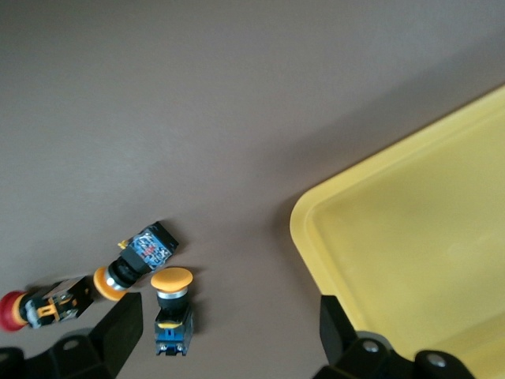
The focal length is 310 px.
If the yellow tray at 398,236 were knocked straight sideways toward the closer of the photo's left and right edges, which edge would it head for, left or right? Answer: right
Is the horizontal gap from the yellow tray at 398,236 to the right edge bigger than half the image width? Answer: no
